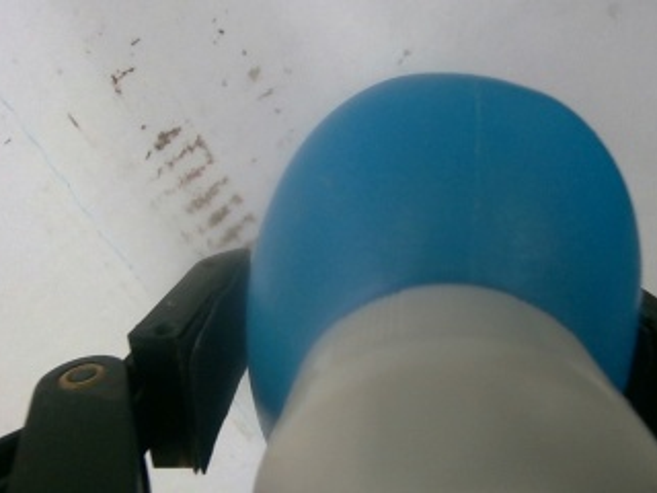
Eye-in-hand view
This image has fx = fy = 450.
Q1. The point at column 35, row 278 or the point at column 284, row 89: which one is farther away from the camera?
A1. the point at column 35, row 278

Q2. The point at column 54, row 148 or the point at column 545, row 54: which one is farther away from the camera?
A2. the point at column 54, row 148

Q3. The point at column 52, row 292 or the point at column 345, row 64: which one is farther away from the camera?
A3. the point at column 52, row 292

